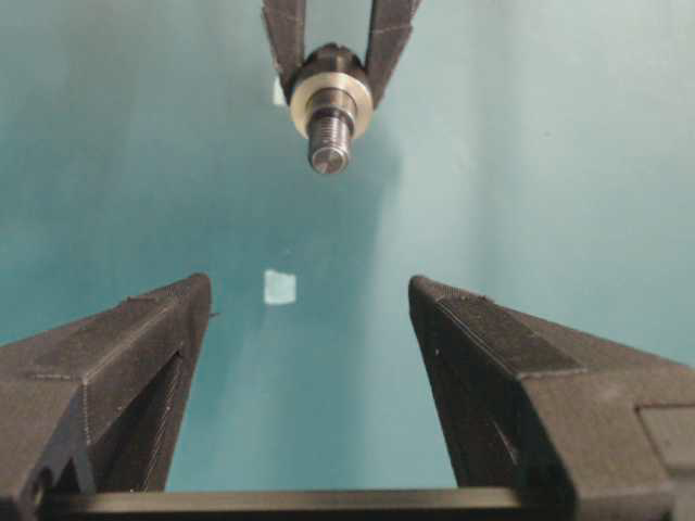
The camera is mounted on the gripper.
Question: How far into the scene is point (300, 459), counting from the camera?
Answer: around 9.4 inches

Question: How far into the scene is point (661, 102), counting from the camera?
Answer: around 11.5 inches

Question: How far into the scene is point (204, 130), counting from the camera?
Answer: around 10.7 inches

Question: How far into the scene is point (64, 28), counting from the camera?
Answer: around 11.0 inches

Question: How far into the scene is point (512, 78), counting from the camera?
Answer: around 11.4 inches

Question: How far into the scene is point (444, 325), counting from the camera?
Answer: around 4.9 inches

